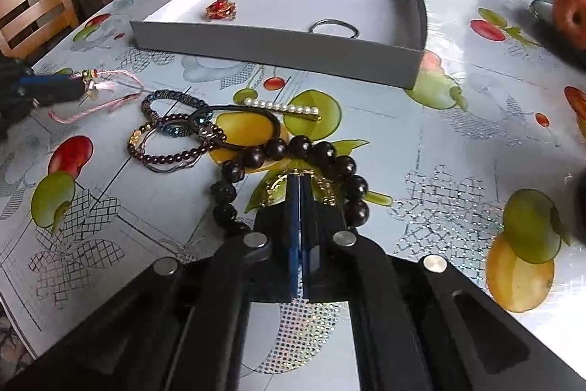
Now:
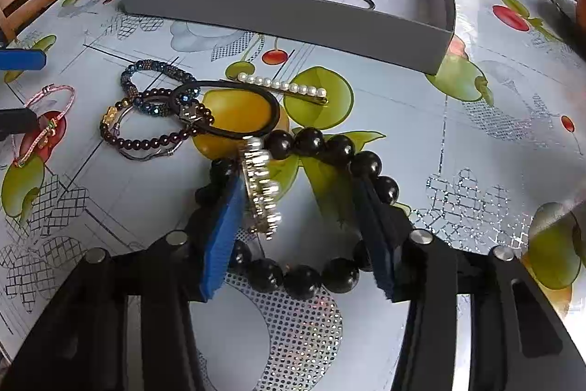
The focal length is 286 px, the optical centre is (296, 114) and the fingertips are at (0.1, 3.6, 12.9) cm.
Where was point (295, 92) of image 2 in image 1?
[293, 112]
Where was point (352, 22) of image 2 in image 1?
[338, 50]
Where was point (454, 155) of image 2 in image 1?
[430, 154]
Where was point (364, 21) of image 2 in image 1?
[348, 48]
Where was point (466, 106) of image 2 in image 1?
[441, 113]
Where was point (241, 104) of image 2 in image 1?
[248, 123]
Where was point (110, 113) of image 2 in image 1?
[135, 135]
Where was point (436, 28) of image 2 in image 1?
[409, 50]
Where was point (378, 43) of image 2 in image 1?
[361, 66]
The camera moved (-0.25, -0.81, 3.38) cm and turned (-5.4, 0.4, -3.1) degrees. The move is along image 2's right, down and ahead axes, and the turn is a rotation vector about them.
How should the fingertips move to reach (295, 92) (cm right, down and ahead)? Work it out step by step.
In image 1: (293, 112)
Lens distortion: small
With the camera's turn undone = (293, 112) rotated by (5.4, -0.4, 3.1) degrees = (292, 85)
Parallax in y = 85 - 92 = -7 px, too small to triangulate
Depth ≈ 17.1 cm
Right of the camera = (x - centre x) · depth / focal length = (295 - 296) · 17.1 / 286 = -0.1 cm
Down from the camera = (y - centre y) · depth / focal length = (92 - 114) · 17.1 / 286 = -1.3 cm
From the fingertips = (right, down, depth) - fingertips = (-0.1, -1.3, 17.1) - (0.1, 3.6, 12.9) = (-0.2, -4.9, 4.2) cm
If I closed now, would that point be between the fingertips? no
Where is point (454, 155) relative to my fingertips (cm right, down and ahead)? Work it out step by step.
In image 1: (430, 154)
Lens distortion: too large to triangulate
Depth ≈ 14.2 cm
Right of the camera ≈ 8.9 cm
Down from the camera ≈ 2.3 cm
From the fingertips = (right, down, depth) - fingertips = (8.9, 2.3, 14.2) - (0.1, 3.6, 12.9) = (8.8, -1.3, 1.3) cm
If I closed now, would that point be between the fingertips? no
